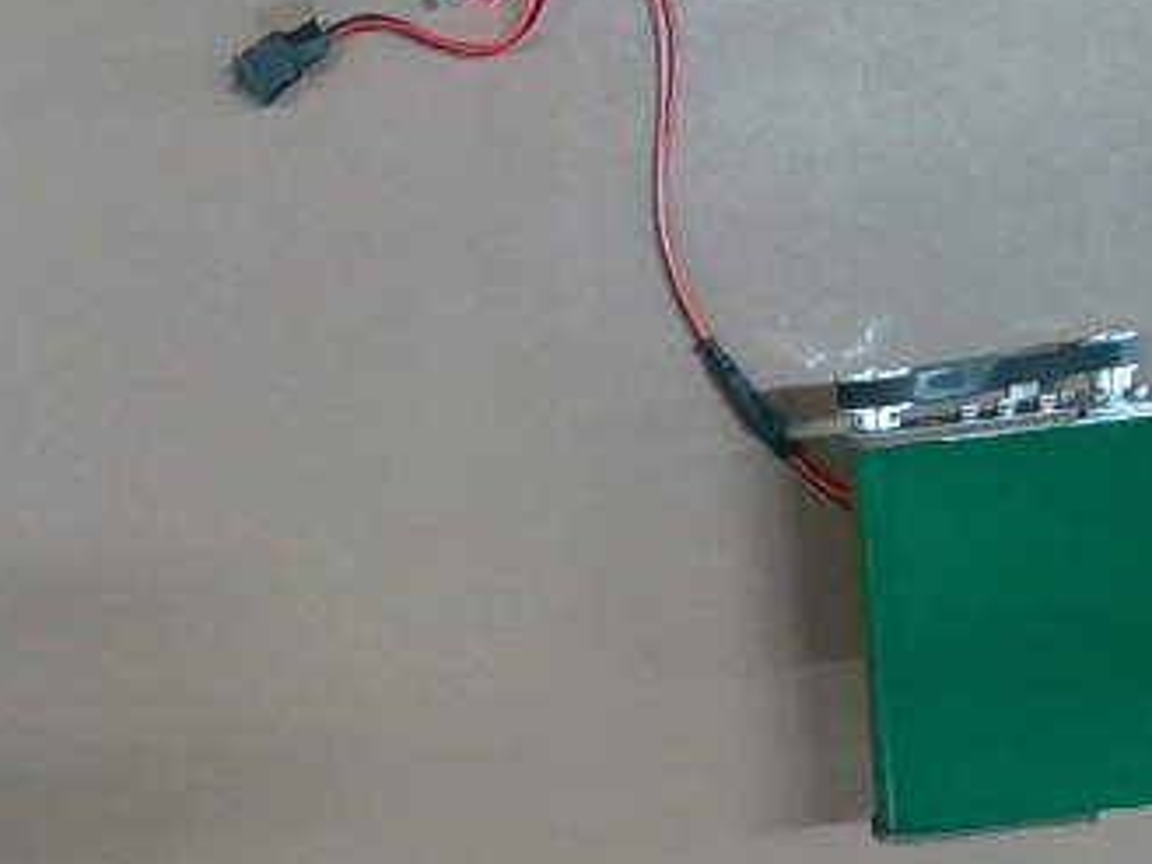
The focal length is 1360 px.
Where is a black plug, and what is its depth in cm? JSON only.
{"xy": [285, 54], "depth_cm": 52.5}
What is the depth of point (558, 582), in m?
0.567
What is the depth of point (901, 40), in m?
0.534
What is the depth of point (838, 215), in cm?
54.4
